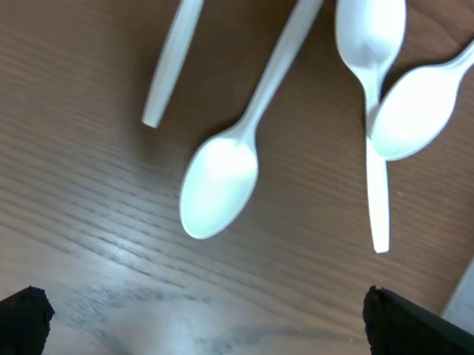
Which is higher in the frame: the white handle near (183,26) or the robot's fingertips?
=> The white handle near (183,26).
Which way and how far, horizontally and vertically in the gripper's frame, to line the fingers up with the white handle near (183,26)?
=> 0.010 meters to the left; 0.071 meters up.
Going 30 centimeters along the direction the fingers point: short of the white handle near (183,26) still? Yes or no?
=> No.
